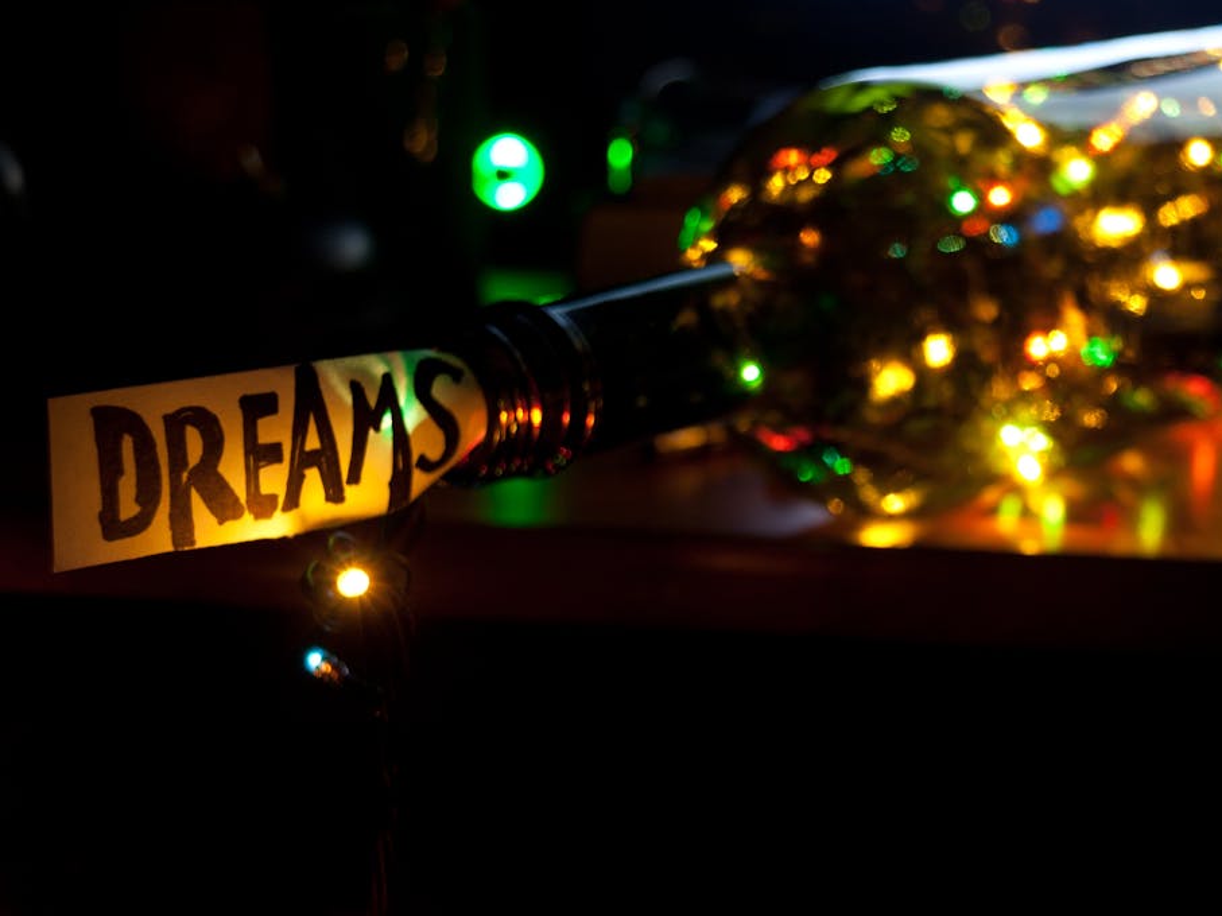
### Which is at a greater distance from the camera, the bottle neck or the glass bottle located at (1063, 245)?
The glass bottle

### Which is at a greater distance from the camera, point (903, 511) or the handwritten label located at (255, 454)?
Point (903, 511)

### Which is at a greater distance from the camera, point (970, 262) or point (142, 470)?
Point (970, 262)

